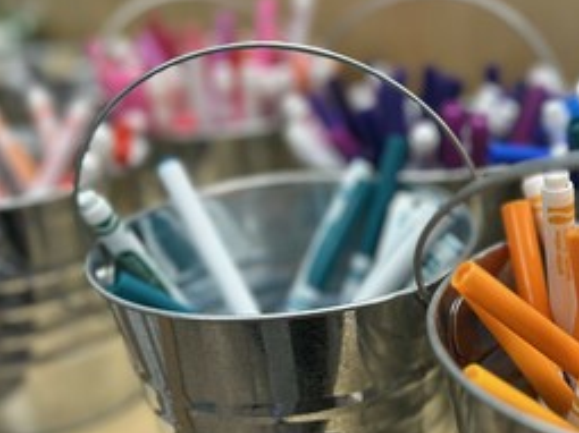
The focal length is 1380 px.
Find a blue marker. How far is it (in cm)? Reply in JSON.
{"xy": [332, 236], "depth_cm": 56.2}
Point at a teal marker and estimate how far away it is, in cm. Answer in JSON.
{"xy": [123, 243], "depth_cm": 51.4}
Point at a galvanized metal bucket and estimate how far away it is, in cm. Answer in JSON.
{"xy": [294, 402], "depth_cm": 48.2}
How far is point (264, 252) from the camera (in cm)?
58.7
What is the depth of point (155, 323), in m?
0.469
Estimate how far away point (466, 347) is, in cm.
47.2
